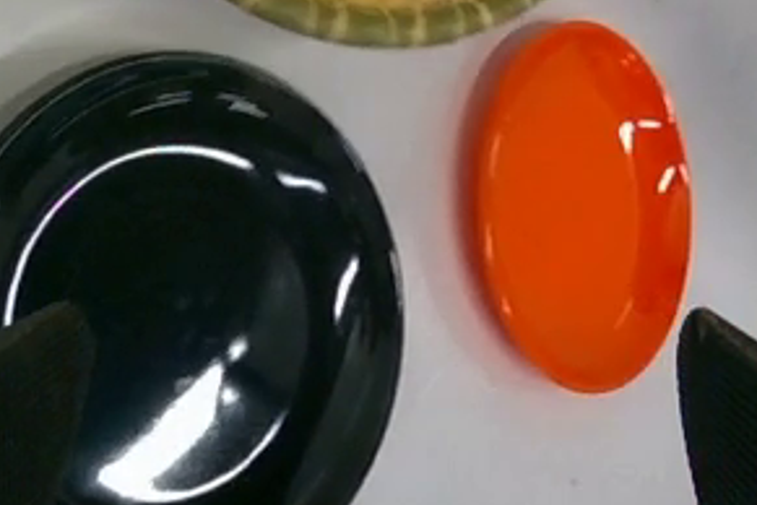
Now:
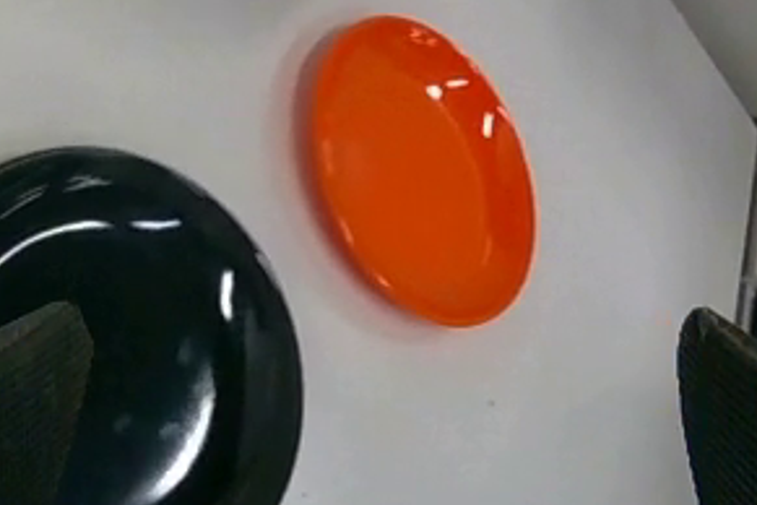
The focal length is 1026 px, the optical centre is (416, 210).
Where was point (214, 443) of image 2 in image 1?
[278, 448]
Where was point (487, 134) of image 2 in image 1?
[662, 188]
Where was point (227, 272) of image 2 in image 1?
[353, 260]
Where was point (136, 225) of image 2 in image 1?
[279, 176]
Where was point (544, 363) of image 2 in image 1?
[641, 454]
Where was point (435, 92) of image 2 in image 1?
[626, 129]
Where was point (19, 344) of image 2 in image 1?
on the gripper
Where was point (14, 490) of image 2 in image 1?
on the gripper
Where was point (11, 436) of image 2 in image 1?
on the gripper
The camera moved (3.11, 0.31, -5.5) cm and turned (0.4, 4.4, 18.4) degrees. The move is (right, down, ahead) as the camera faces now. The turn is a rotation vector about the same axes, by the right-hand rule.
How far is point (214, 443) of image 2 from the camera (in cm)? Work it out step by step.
In image 1: (278, 448)
Lens distortion: small
Without the rotation = (278, 448) rotated by (-0.4, -4.4, -18.4) degrees = (283, 502)
Parallax in x = 283 - 214 = 69 px
Pixels from centre = 283 - 416 = -133 px
Depth = (focal length * move right - pixels from centre * move ahead) / parallax = (1026 * 3.11 - (-133) * (-5.5)) / 69 = (3190.86 - 731.5) / 69 = 2459.36 / 69 = 35.6 cm
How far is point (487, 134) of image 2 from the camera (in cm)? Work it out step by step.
In image 1: (662, 188)
Lens distortion: small
Without the rotation = (662, 188) rotated by (-0.4, -4.4, -18.4) degrees = (563, 132)
Parallax in x = 563 - 487 = 76 px
Pixels from centre = 563 - 416 = 147 px
Depth = (focal length * move right - pixels from centre * move ahead) / parallax = (1026 * 3.11 - 147 * (-5.5)) / 76 = (3190.86 - (-808.5)) / 76 = 3999.36 / 76 = 52.6 cm
